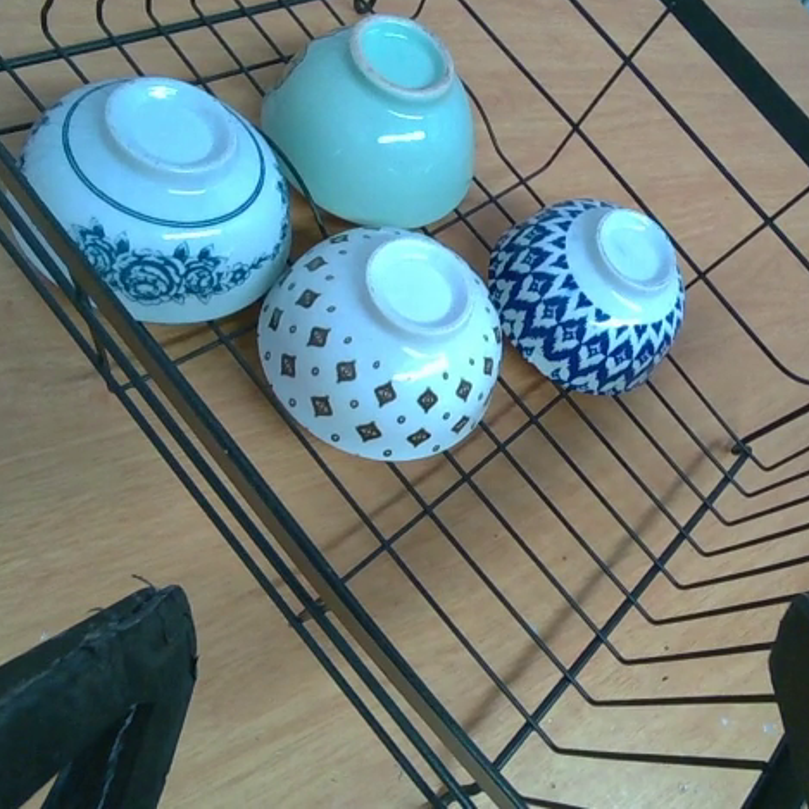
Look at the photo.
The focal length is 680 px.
The sideways direction that takes the gripper away from the blue zigzag bowl at (589, 295) is left.
Compared with the jaws, the rack at (526, 601) is further to the right in the image.
Gripper direction (vertical, image) to get closer to the mint green bowl at (366, 111): up.
To reach the rack at (526, 601), the mint green bowl at (366, 111) would have to move horizontally in the image, toward the right.
The vertical direction in the picture that takes the rack at (526, 601) to the blue zigzag bowl at (589, 295) is up.
